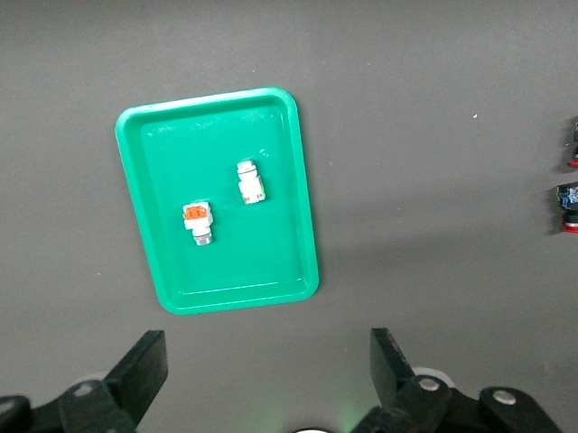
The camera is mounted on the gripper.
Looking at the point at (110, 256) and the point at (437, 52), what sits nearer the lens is the point at (437, 52).
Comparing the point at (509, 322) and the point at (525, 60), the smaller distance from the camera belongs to the point at (525, 60).
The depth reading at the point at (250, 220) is 22.2 in.
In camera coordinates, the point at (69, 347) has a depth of 24.5 in.
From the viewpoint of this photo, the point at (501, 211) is 22.1 in away.
